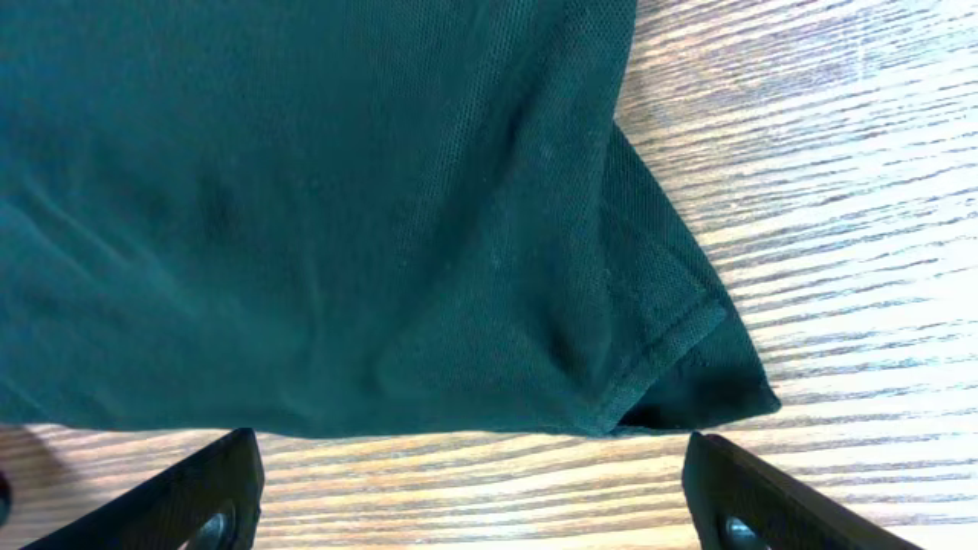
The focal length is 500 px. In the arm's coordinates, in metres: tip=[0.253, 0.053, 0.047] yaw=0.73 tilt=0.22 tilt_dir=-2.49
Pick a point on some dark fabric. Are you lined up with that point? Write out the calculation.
Dark fabric: pixel (347, 242)
Where the gripper would land: (528, 314)
Gap right in the image ≈ -0.058 m
Gap up in the image ≈ 0.017 m
Image right, in the arm's axes = (cos(yaw), sin(yaw)) = (cos(0.73), sin(0.73)) = (0.745, 0.667)
Image up, in the arm's axes = (-sin(yaw), cos(yaw)) = (-0.667, 0.745)
Move = gap right * image right + gap up * image up = -0.058 * (0.745, 0.667) + 0.017 * (-0.667, 0.745) = (-0.055, -0.026) m
Goal = tip + move = (0.253, 0.053) + (-0.055, -0.026) = (0.198, 0.027) m
Distance to move = sqrt((-0.055)^2 + (-0.026)^2) = 0.061 m
Lined up (within 0.02 m)? 0.061 >= 0.02, so no
